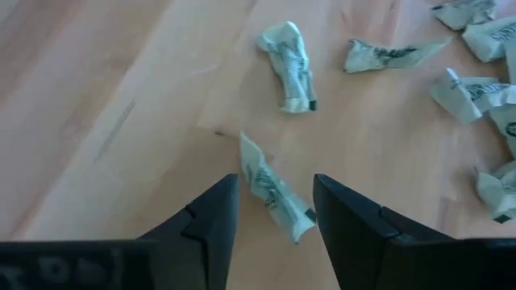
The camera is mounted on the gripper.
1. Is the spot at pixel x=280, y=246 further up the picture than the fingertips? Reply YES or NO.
NO
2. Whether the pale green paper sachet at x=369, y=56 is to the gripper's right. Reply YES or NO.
YES
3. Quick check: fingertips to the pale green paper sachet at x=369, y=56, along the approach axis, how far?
Approximately 61 mm
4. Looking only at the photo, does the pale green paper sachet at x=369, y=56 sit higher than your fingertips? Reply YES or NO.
YES
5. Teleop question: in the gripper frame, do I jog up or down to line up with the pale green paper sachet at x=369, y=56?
Up
